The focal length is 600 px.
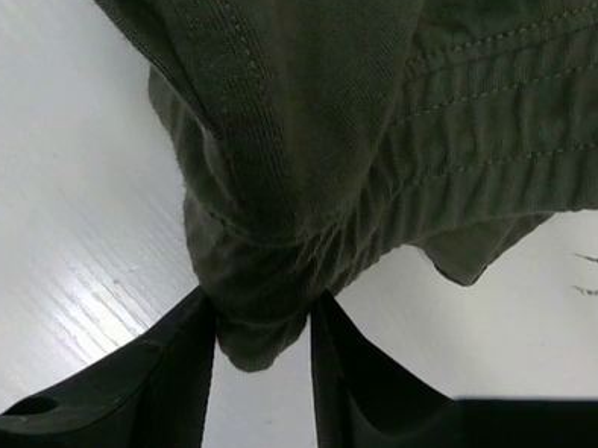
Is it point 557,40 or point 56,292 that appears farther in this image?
point 56,292

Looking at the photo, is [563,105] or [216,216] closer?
[216,216]

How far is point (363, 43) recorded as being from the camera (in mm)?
128

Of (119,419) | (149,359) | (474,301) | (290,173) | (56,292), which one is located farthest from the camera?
(474,301)

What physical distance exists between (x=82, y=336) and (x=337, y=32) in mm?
132

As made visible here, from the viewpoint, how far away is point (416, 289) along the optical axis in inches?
8.49

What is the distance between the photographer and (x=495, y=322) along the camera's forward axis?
0.230 m

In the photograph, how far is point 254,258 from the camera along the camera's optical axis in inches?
5.32

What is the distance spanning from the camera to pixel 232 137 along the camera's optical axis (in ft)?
0.389

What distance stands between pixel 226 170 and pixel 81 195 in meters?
0.072

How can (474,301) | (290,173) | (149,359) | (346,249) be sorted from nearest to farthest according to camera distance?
(149,359), (290,173), (346,249), (474,301)

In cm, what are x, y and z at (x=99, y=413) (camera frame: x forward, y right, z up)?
(7.0, -2.4, -2.3)

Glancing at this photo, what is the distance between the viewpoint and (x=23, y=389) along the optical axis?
0.655 ft

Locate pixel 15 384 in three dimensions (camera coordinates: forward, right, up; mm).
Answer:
(198, -96, -54)

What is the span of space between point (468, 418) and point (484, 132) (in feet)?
0.465

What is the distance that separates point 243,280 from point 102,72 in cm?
7.2

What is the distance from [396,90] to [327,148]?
0.072ft

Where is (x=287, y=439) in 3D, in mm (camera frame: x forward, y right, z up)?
(234, -5, -85)

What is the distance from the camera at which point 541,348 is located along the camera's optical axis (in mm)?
241

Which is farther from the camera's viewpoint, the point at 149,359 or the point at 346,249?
the point at 346,249

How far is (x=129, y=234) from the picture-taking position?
7.24 inches

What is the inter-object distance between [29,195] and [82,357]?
59 mm

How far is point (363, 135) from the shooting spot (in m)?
0.132
